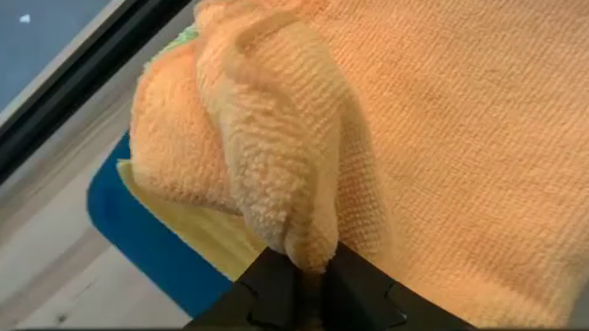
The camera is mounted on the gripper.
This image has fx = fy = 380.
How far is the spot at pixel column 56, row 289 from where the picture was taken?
From the viewpoint of this photo, the spot at pixel column 56, row 289 is 0.265 metres away.
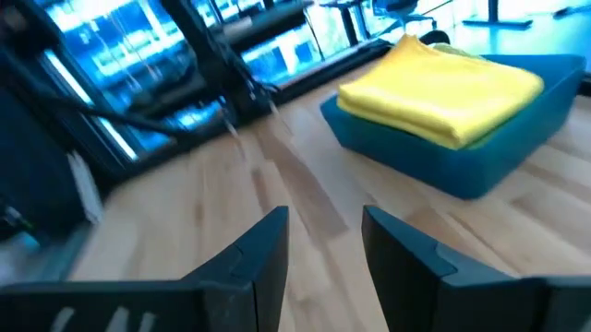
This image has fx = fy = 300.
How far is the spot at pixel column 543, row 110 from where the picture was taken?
From the viewpoint of this photo, the spot at pixel column 543, row 110 is 0.281 metres away.
